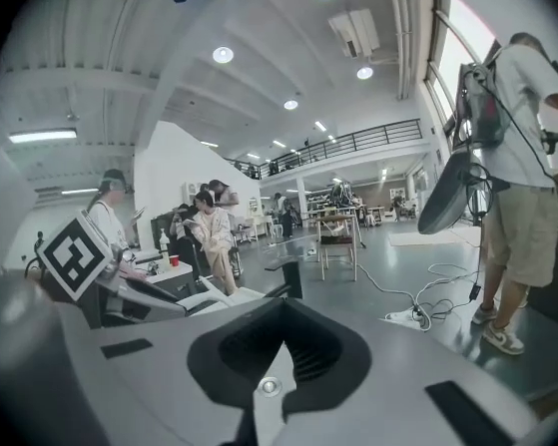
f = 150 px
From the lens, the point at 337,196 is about 6.9 feet away.
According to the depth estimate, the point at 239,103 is 17.6 feet from the camera.
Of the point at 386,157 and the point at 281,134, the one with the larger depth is the point at 281,134.
